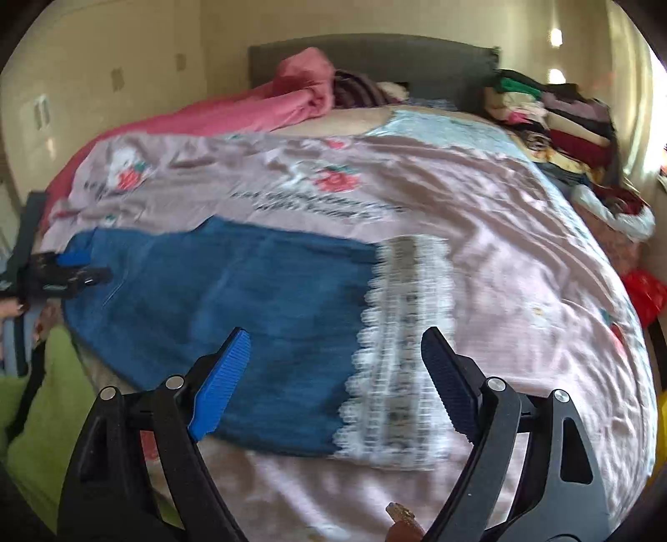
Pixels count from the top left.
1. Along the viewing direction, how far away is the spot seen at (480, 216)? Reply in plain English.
0.297 m.
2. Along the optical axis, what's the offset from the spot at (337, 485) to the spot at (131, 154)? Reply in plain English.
0.399 m behind.
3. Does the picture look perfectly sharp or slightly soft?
Slightly soft and blurry
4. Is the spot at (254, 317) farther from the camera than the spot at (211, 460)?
Yes.
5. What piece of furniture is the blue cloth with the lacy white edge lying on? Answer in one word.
Bed
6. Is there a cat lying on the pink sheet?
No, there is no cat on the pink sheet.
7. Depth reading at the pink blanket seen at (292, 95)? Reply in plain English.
Approximately 0.934 m.
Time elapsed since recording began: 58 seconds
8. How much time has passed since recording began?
58 seconds
